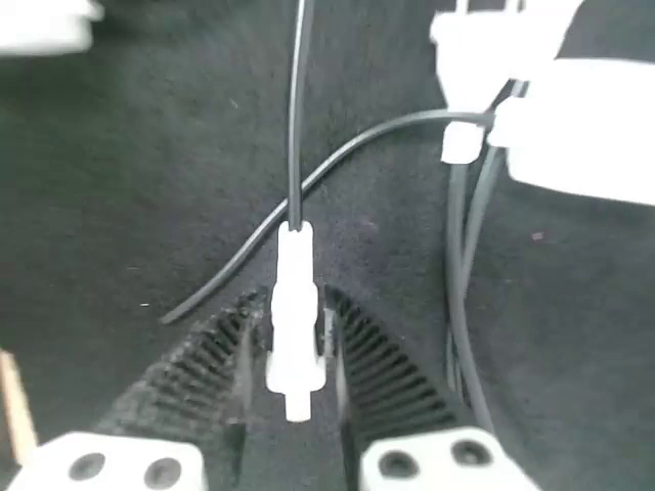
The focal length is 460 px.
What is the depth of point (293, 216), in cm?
11.0
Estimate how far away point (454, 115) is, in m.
0.130
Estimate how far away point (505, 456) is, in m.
0.076
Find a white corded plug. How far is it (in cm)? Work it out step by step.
Location: (294, 367)
Edges: (295, 231), (295, 420)
Size in the image = 420 - 231 = 189 px
True size ≈ 4.9 cm
Depth = focal length × true size / size in the image = 460 × 4.9 / 189 = 11.9 cm
